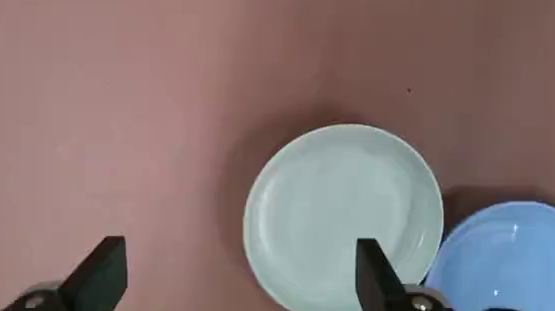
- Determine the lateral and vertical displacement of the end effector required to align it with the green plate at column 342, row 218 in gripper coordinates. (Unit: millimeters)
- Shift 83 mm to the right and 82 mm down.
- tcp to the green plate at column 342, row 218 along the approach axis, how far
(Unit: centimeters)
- 23 cm along the approach axis.
